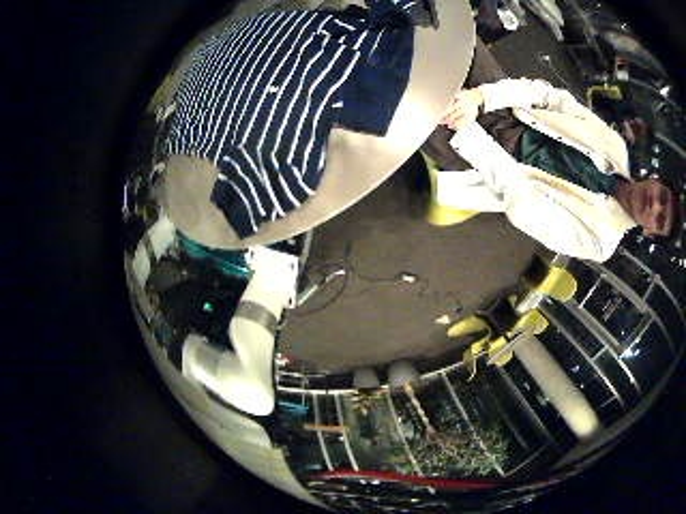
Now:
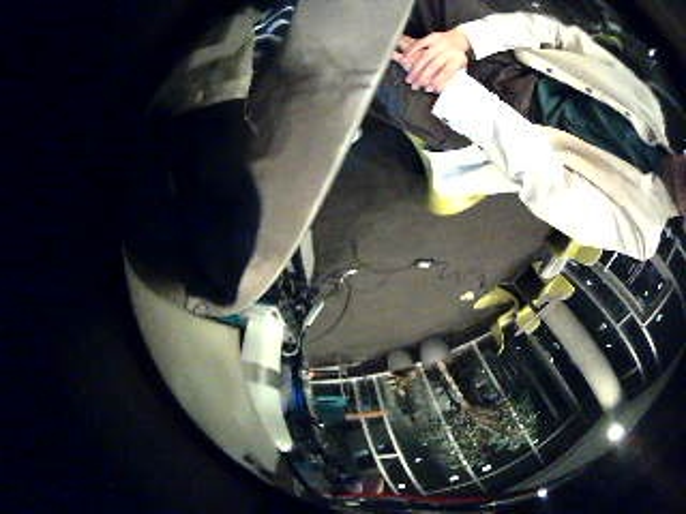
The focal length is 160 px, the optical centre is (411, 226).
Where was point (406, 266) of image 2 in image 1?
[390, 277]
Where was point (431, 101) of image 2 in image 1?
[450, 135]
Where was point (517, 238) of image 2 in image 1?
[496, 269]
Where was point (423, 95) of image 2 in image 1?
[445, 130]
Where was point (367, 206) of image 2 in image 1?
[369, 212]
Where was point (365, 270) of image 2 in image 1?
[352, 274]
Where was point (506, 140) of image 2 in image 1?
[496, 165]
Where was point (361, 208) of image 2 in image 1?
[363, 213]
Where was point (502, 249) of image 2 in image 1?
[482, 277]
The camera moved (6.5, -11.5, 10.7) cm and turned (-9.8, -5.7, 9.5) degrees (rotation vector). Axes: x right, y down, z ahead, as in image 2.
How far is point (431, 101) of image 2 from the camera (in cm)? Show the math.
In image 1: (450, 135)
Lens distortion: too large to triangulate
Depth by eye: about 25.2 cm
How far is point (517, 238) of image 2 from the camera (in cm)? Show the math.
In image 1: (496, 269)
Lens distortion: too large to triangulate
Depth by eye: about 164.0 cm
